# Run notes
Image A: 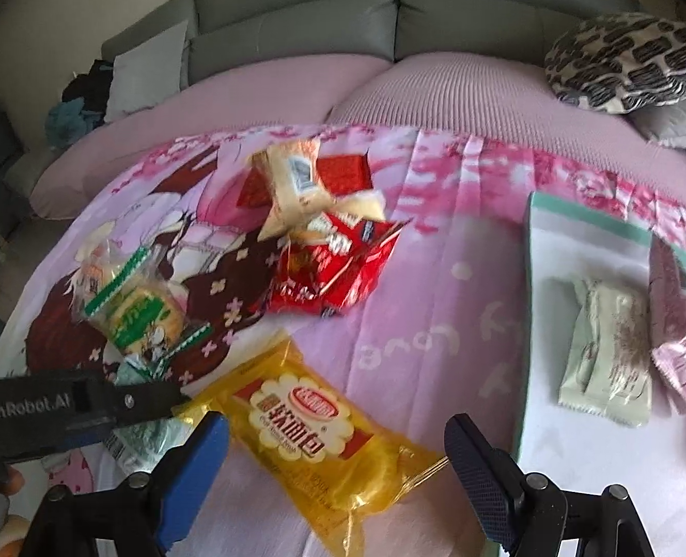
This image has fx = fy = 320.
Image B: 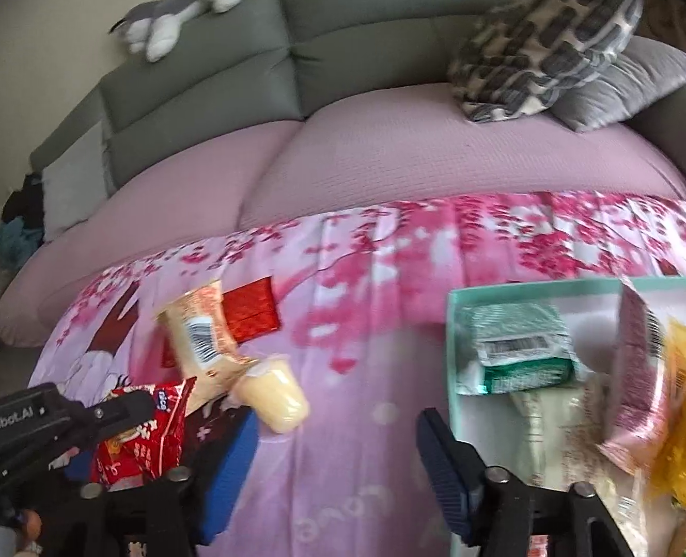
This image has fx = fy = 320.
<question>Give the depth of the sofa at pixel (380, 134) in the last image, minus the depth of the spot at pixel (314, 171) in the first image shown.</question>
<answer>8.2 inches</answer>
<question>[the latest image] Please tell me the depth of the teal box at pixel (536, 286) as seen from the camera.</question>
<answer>about 6.9 inches</answer>
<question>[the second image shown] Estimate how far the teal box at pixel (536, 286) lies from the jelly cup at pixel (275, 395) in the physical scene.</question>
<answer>about 6.8 inches</answer>
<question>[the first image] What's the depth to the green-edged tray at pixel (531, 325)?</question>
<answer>about 5.2 inches</answer>
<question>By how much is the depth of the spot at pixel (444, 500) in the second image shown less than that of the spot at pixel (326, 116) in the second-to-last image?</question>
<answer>16.8 inches</answer>
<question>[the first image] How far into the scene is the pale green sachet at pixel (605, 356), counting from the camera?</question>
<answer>about 4.7 inches</answer>
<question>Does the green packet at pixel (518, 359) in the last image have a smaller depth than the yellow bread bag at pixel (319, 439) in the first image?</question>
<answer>no</answer>
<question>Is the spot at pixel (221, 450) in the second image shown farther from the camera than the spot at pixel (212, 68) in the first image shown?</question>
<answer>no</answer>
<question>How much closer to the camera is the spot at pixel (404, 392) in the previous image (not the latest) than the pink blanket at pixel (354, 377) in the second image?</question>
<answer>1.8 inches</answer>
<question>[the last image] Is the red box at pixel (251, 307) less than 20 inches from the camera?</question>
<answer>yes</answer>
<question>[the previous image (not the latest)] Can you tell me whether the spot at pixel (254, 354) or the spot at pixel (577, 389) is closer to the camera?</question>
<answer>the spot at pixel (577, 389)</answer>
